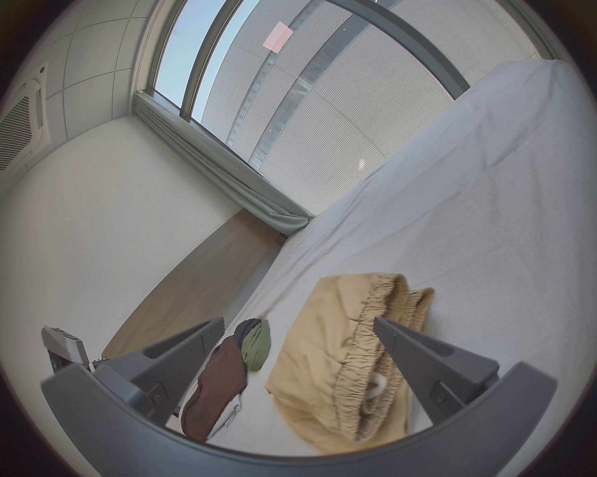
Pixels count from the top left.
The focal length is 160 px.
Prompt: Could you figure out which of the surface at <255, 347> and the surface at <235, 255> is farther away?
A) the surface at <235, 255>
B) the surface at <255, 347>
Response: A) the surface at <235, 255>

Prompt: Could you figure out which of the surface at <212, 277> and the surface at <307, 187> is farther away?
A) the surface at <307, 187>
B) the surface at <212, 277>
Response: A) the surface at <307, 187>

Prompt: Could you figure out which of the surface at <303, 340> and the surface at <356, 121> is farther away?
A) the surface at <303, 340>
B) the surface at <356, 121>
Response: B) the surface at <356, 121>

